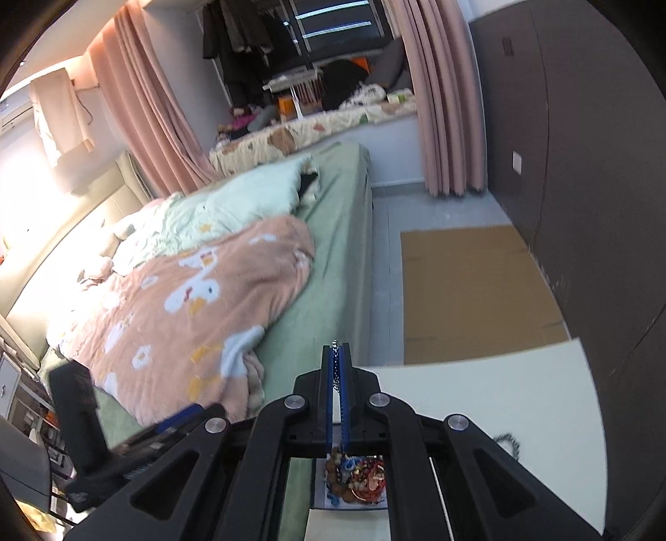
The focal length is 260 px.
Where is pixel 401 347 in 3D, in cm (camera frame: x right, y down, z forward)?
(24.9, 22.9, 90.2)

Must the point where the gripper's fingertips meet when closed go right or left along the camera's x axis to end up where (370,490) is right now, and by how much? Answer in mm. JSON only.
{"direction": "right", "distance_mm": 44}

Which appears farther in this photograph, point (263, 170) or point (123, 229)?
point (123, 229)

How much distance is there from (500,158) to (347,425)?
1.65 meters

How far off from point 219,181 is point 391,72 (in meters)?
1.47

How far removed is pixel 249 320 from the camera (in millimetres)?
475

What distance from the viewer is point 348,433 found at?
0.07 m

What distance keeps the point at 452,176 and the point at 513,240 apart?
1.876 ft

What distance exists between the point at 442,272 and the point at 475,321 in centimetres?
30.0

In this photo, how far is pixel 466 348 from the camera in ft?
2.65

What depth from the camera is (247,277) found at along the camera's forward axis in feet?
1.77

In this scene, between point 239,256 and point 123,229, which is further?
point 123,229

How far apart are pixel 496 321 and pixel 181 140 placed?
223.5cm

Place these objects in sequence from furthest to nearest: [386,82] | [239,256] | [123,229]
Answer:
1. [386,82]
2. [123,229]
3. [239,256]

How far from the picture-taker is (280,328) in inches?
20.03

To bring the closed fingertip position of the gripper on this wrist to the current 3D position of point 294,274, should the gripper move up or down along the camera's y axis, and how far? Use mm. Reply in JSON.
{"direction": "up", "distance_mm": 62}

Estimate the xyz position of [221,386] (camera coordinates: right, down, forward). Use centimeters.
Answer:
(-18.2, 16.5, 36.4)

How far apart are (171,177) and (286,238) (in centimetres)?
180.4

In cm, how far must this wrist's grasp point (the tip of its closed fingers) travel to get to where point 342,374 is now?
3.3

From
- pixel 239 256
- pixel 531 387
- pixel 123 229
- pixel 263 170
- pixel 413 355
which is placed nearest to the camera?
pixel 531 387

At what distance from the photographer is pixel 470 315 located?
2.932 ft

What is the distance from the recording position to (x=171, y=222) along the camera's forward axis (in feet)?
3.31

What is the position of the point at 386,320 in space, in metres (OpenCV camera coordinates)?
(0.213, 0.141, 1.007)

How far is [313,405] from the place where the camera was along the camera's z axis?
0.08 meters

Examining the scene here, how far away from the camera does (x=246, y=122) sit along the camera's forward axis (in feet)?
6.28

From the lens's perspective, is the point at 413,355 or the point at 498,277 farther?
the point at 498,277

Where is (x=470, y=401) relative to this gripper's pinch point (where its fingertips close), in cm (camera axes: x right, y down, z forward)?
(19.7, 13.2, 17.6)
